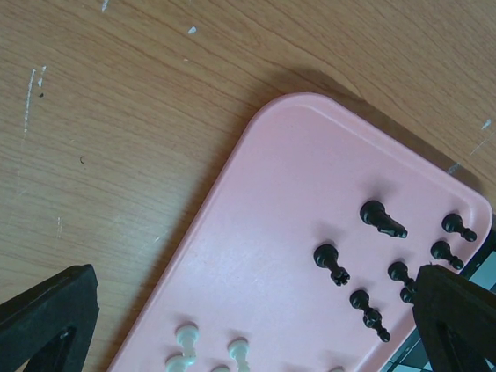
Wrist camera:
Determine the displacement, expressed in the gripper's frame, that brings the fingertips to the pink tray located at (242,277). 0.009 m left, 0.097 m down, 0.107 m forward
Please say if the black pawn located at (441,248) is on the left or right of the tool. right
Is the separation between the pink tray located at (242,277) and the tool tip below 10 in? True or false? true
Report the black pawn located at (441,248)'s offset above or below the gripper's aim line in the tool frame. 0.103 m down
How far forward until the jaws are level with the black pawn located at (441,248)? about 0.145 m
